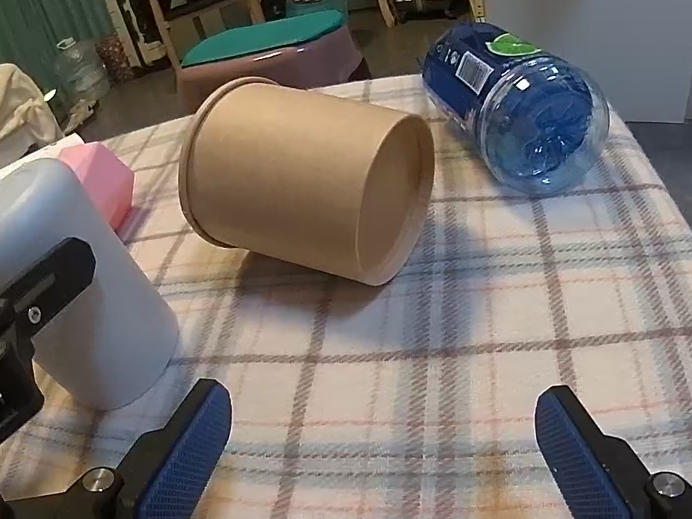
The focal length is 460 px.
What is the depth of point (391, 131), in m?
0.163
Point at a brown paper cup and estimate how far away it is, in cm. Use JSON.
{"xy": [316, 181], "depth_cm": 16.3}
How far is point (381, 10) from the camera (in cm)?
204.9
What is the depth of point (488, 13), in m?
1.013
